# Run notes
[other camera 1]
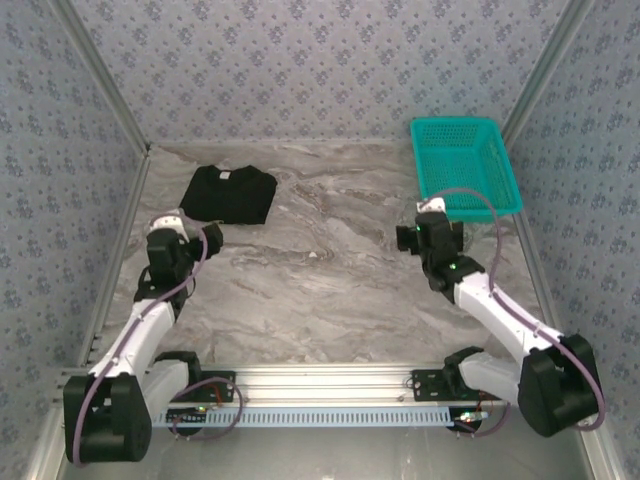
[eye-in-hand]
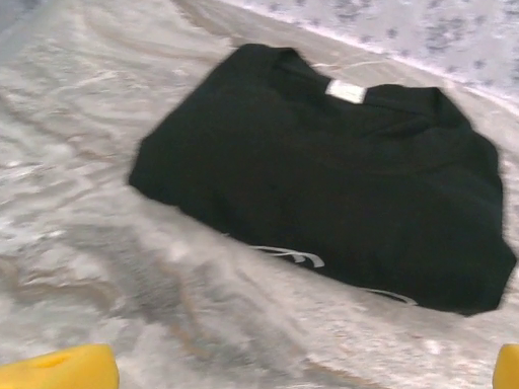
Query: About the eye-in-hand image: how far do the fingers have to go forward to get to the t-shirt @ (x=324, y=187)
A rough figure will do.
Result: 7 in.
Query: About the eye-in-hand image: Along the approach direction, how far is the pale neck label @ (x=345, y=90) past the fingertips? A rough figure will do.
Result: 10 in.
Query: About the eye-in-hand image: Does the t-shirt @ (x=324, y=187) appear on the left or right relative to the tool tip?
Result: Right.
